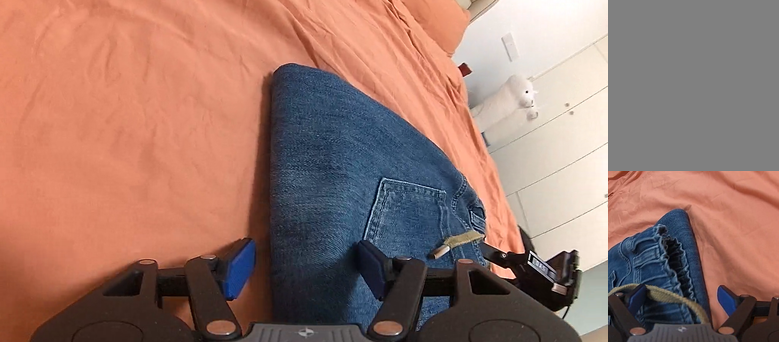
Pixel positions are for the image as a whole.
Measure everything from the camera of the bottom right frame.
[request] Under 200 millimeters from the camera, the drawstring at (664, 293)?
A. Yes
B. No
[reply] A. Yes
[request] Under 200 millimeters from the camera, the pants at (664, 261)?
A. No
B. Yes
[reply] B. Yes
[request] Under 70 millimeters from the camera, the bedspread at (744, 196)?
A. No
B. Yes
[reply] A. No
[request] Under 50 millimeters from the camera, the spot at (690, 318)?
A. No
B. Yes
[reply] A. No
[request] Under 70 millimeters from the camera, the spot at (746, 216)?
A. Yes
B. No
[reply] B. No
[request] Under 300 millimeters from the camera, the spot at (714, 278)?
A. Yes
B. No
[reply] A. Yes
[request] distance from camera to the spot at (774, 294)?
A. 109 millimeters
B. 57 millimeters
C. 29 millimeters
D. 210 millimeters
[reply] A. 109 millimeters
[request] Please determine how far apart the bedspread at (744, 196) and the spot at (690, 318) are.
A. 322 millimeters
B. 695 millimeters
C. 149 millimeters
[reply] C. 149 millimeters
